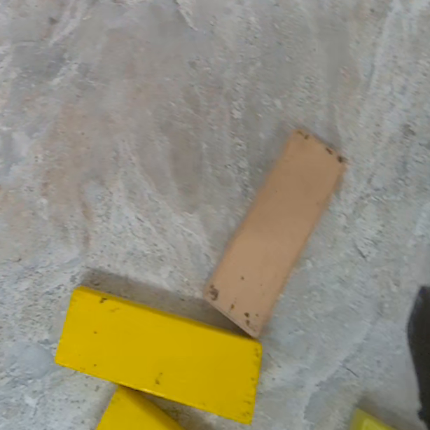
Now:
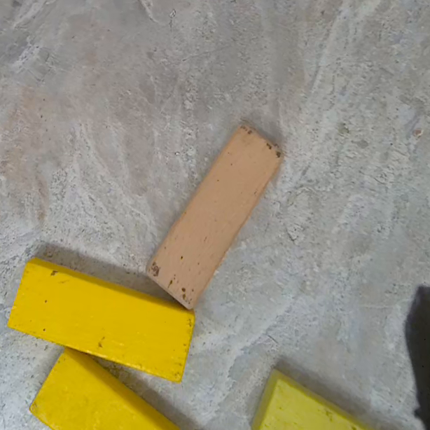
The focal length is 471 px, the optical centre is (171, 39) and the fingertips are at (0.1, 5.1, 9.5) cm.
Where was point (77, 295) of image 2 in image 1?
[129, 325]
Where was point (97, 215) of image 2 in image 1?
[146, 237]
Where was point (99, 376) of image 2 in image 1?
[158, 418]
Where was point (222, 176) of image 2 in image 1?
[280, 187]
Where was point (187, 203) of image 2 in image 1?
[243, 218]
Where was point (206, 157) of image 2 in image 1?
[260, 169]
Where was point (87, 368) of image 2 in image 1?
[144, 409]
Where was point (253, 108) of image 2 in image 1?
[307, 113]
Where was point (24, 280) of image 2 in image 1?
[70, 311]
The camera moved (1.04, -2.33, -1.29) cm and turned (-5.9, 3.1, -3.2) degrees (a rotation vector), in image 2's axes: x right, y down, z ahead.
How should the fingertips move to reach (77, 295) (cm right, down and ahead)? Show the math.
In image 1: (129, 325)
Lens distortion: small
Corrected for the turn = (129, 325) rotated by (5.9, -3.1, 3.2) degrees = (92, 261)
Parallax in y = 261 - 295 = -34 px
Pixels from centre = 261 - 39 = 222 px
Depth = (focal length * move down - pixels from centre * move ahead) / parallax = (471 * (-2.33) - 222 * (-1.29)) / (-34) = (-1097.43 - (-286.38)) / (-34) = -811.05 / (-34) = 23.9 cm
Right of the camera: about -4.8 cm
Down from the camera: about 12.1 cm
From the fingertips = (right, down, depth) - fingertips = (-4.8, 12.1, 23.9) - (0.1, 5.1, 9.5) = (-4.9, 7.0, 14.4) cm
Between the fingers? no
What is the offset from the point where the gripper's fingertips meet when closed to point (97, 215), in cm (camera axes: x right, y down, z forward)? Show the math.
In image 1: (146, 237)
Lens distortion: small
Corrected for the turn = (146, 237) rotated by (5.9, -3.1, 3.2) degrees = (112, 181)
Parallax in y = 181 - 215 = -34 px
Pixels from centre = 181 - 39 = 142 px
Depth = (focal length * move down - pixels from centre * move ahead) / parallax = (471 * (-2.33) - 142 * (-1.29)) / (-34) = (-1097.43 - (-183.18)) / (-34) = -914.25 / (-34) = 26.9 cm
Right of the camera: about -4.2 cm
Down from the camera: about 9.4 cm
From the fingertips = (right, down, depth) - fingertips = (-4.2, 9.4, 26.9) - (0.1, 5.1, 9.5) = (-4.3, 4.3, 17.4) cm
Between the fingers? no
